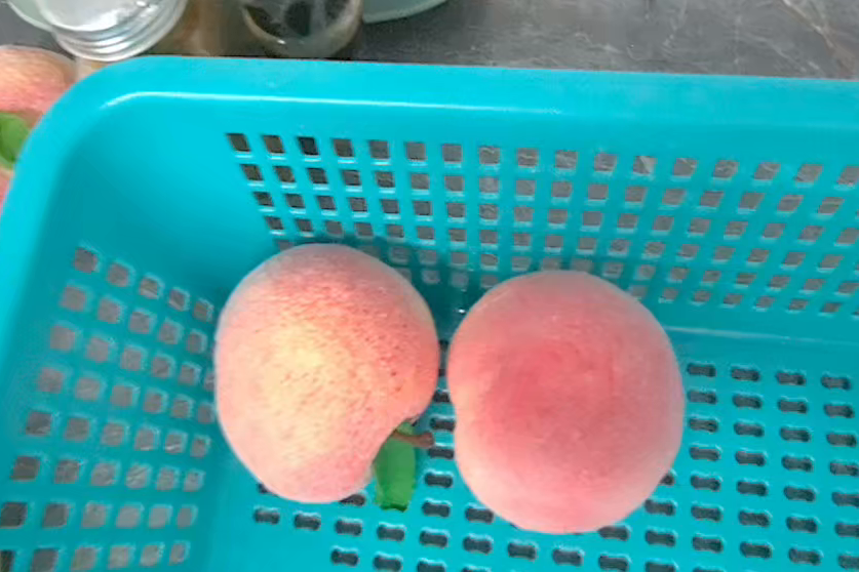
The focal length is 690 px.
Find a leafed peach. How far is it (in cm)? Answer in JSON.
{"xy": [324, 371], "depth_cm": 19.3}
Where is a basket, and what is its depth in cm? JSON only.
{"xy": [524, 93], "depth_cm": 17.9}
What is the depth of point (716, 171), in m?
0.186
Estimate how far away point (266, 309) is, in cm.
20.3
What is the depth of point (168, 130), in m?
0.201
